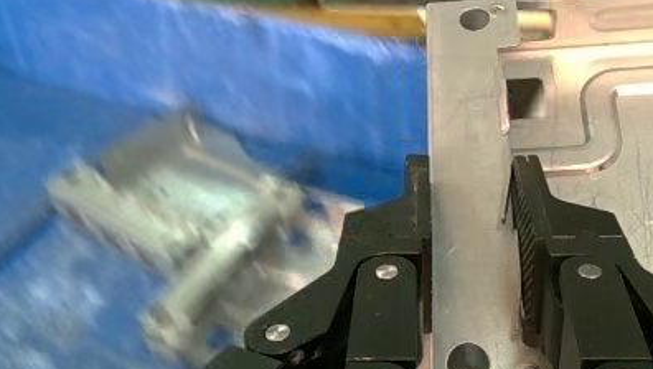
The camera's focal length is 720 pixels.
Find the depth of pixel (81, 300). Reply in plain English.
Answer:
About 38.7 cm from the camera.
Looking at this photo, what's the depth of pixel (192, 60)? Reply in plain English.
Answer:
Close to 49.5 cm.
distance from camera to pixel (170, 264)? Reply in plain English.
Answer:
Depth: 38.3 cm.
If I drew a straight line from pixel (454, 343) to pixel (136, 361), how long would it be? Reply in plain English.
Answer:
Approximately 23.9 cm.
